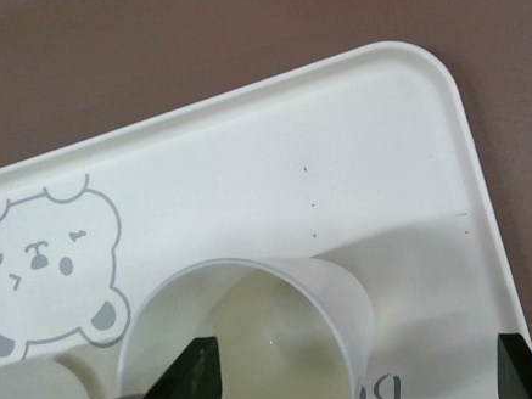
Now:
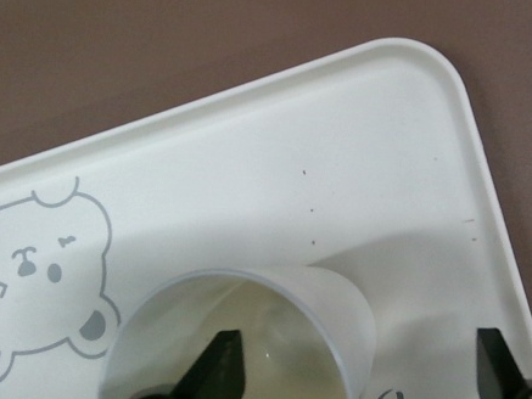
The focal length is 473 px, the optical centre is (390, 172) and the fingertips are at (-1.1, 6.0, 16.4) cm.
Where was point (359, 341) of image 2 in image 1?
[359, 328]
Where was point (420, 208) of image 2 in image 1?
[416, 203]
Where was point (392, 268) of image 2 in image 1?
[390, 259]
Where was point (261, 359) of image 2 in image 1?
[263, 346]
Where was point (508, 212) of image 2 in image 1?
[498, 206]
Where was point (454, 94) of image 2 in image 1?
[448, 95]
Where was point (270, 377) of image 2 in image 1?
[274, 363]
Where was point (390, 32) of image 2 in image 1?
[386, 35]
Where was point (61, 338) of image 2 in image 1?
[73, 328]
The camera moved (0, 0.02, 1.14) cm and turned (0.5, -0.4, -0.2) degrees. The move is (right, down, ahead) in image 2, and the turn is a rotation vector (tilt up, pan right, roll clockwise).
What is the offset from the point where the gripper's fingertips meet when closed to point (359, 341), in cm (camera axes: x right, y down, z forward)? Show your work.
In image 1: (359, 328)
Lens distortion: small
Without the rotation = (359, 328) rotated by (-0.5, 0.4, 0.2) degrees = (362, 332)
Disparity in y = 332 - 341 = -9 px, too small to triangulate
Estimated depth ≈ 16.9 cm
Right of the camera = (x - centre x) * depth / focal length = (359 - 390) * 16.9 / 473 = -1.1 cm
Down from the camera = (y - centre y) * depth / focal length = (341 - 172) * 16.9 / 473 = 6.0 cm
From the fingertips = (right, down, depth) - fingertips = (-1.1, 6.0, 16.9) - (-1.1, 6.0, 16.4) = (0.0, 0.0, 0.5) cm
Between the fingers? maybe
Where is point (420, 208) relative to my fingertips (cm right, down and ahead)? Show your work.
In image 1: (416, 203)
Lens distortion: small
Without the rotation = (416, 203) rotated by (-0.5, 0.4, 0.2) degrees = (419, 207)
Disparity in x = 419 - 420 = -1 px, too small to triangulate
Estimated depth ≈ 20.7 cm
Right of the camera = (x - centre x) * depth / focal length = (420 - 390) * 20.7 / 473 = 1.3 cm
Down from the camera = (y - centre y) * depth / focal length = (208 - 172) * 20.7 / 473 = 1.6 cm
From the fingertips = (right, down, depth) - fingertips = (1.3, 1.6, 20.7) - (-1.1, 6.0, 16.4) = (2.4, -4.4, 4.3) cm
Between the fingers? no
